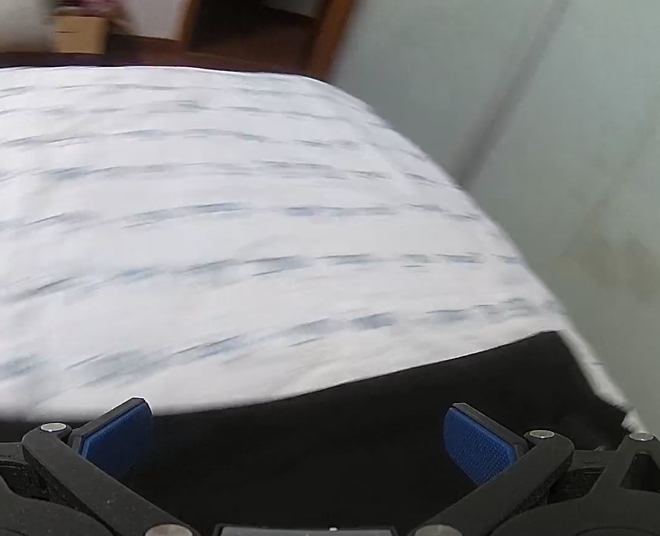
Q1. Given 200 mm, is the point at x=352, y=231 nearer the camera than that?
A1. No.

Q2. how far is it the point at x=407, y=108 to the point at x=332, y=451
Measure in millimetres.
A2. 1051 mm.

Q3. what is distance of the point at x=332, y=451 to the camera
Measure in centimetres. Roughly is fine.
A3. 23 cm.

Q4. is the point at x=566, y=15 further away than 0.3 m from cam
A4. Yes.

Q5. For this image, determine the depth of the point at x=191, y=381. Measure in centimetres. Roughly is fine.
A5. 24 cm.

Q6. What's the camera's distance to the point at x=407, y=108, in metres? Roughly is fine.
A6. 1.12 m.

